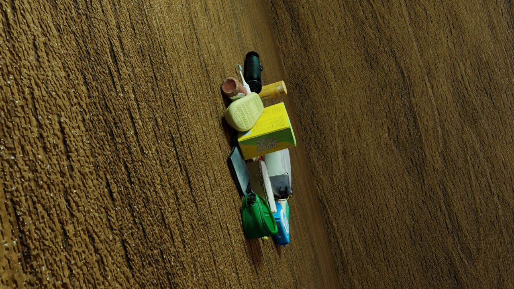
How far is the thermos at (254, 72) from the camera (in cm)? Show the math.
Edges: (254, 51), (252, 91)
True size across the line of sight ~ 16.4 cm
Size in pixels = sqrt((254 - 252)**2 + (91 - 51)**2) = 40 px
Focal length ~ 370 px
Depth = focal length * true size / size in pixels = 370 * 16.4 / 40 = 151.7 cm
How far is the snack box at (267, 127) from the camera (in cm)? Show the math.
Edges: (237, 140), (291, 124)
True size across the line of sight ~ 17.0 cm
Size in pixels = sqrt((291 - 237)**2 + (140 - 124)**2) = 56 px
Depth = focal length * true size / size in pixels = 370 * 17.0 / 56 = 112.3 cm
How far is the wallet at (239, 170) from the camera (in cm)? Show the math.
Edges: (231, 149), (246, 192)
True size across the line of sight ~ 12.7 cm
Size in pixels = sqrt((246 - 231)**2 + (192 - 149)**2) = 46 px
Depth = focal length * true size / size in pixels = 370 * 12.7 / 46 = 102.2 cm
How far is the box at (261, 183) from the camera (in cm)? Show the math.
Edges: (259, 160), (272, 212)
True size across the line of sight ~ 16.6 cm
Size in pixels = sqrt((272 - 259)**2 + (212 - 160)**2) = 54 px
Depth = focal length * true size / size in pixels = 370 * 16.6 / 54 = 113.7 cm
